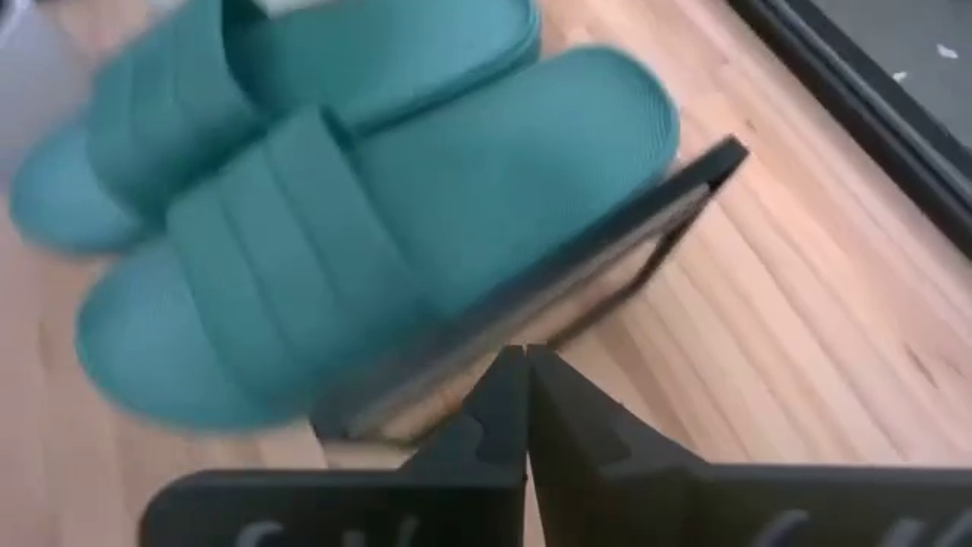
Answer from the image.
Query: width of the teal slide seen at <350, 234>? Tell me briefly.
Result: Somewhere near 3.6 in.
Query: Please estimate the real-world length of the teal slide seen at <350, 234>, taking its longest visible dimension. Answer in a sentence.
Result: I make the teal slide seen at <350, 234> about 9.9 in.
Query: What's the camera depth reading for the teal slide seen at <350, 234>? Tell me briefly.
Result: 6.4 in.
